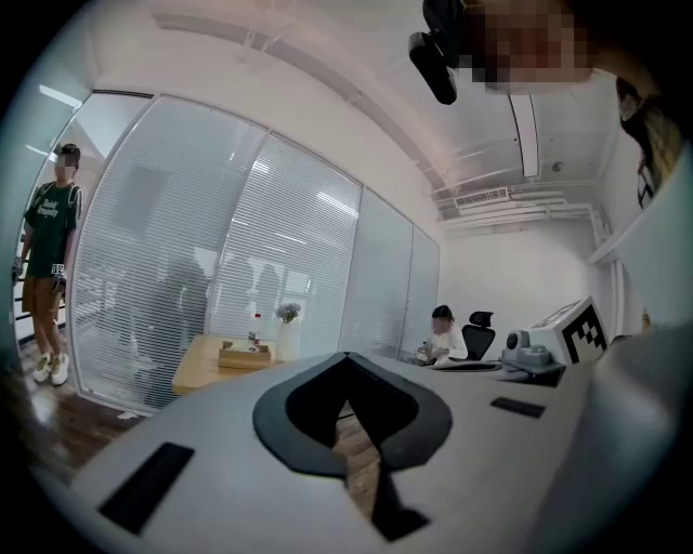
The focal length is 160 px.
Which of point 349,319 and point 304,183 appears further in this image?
point 349,319

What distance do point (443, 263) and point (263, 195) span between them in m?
3.060

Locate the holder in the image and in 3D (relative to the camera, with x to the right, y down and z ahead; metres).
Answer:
(245,357), at (-0.441, 0.354, 0.600)

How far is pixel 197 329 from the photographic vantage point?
76.9 centimetres

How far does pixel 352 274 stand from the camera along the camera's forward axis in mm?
1511

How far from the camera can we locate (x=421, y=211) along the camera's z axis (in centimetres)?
242.0

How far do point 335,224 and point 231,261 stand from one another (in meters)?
0.883

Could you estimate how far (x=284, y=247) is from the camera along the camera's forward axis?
114.1 cm

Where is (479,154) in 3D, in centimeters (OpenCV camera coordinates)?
(195.2, -181.0, 167.1)

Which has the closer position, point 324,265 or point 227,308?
point 227,308

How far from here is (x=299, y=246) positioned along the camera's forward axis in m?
1.213

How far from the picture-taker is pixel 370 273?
5.449ft

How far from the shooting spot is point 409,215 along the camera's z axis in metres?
2.173

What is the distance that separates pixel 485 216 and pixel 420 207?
44.86 inches

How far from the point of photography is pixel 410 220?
218.1 centimetres

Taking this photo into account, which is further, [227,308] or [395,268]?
[395,268]

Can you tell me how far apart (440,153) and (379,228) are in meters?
1.706

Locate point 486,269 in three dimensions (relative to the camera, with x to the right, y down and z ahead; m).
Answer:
(2.422, -0.110, 2.326)
